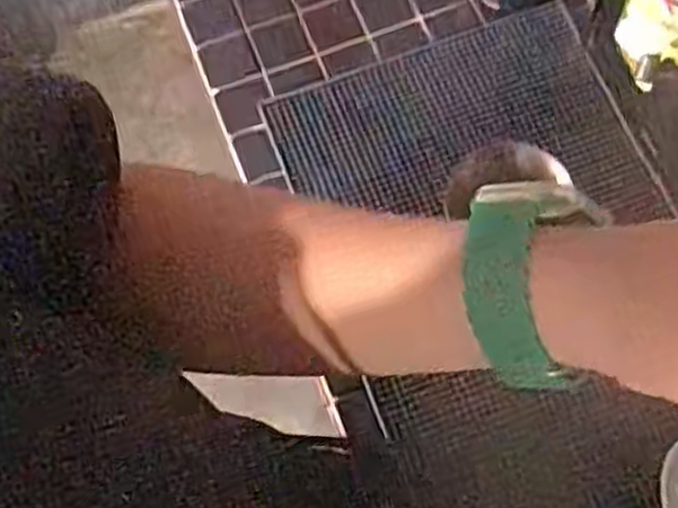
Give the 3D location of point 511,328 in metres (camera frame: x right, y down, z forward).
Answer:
(0.053, 0.023, 0.251)

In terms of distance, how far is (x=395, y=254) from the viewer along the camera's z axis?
0.914ft

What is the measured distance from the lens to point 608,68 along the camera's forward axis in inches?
28.59

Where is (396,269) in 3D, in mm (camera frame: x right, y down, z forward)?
(20, 5, 277)

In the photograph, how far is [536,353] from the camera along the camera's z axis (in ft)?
0.83

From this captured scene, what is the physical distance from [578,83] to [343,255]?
1.661ft

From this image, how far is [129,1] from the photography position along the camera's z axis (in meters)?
1.88

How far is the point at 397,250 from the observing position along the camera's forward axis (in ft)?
0.92

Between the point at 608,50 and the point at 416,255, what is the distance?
0.53m

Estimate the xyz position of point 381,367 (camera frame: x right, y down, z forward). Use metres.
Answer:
(0.016, 0.042, 0.309)

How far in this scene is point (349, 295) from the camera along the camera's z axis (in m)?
0.29

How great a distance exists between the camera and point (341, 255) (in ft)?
0.96

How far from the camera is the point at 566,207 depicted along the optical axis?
10.06 inches

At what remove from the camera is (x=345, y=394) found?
64.7 centimetres
